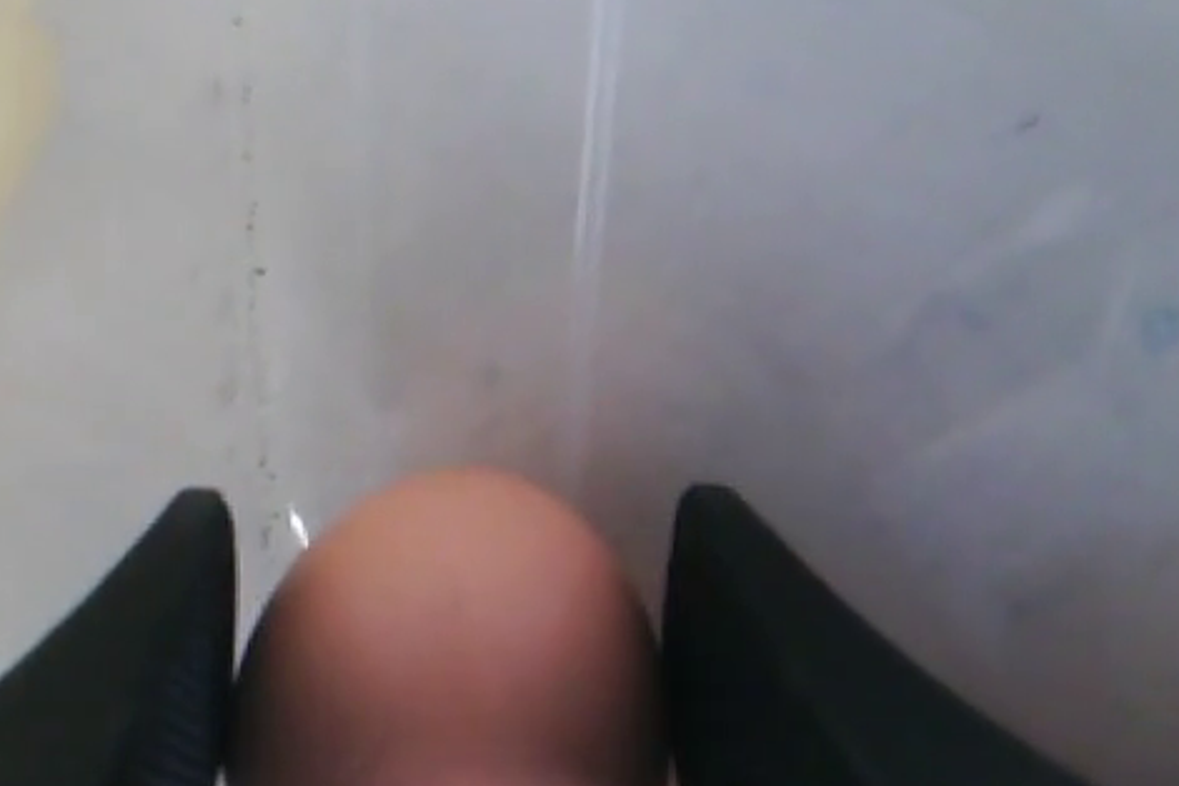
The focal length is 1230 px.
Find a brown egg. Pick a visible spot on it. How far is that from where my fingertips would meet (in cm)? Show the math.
Where the fingertips would meet: at (456, 577), depth ≈ 12.0 cm
Brown egg: at (451, 732), depth ≈ 10.1 cm
Ahead = object depth - fingertip depth = 10.1 - 12.0 = -1.9 cm
Right of the fingertips ≈ 0.0 cm
Down from the fingertips ≈ 0.8 cm
Total distance = sqrt(ahead^2 + right^2 + down^2) = sqrt((-1.9)^2 + 0.0^2 + 0.8^2) = 2.1 cm
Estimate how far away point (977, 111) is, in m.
0.10
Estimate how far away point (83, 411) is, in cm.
15.4
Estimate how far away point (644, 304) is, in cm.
12.2
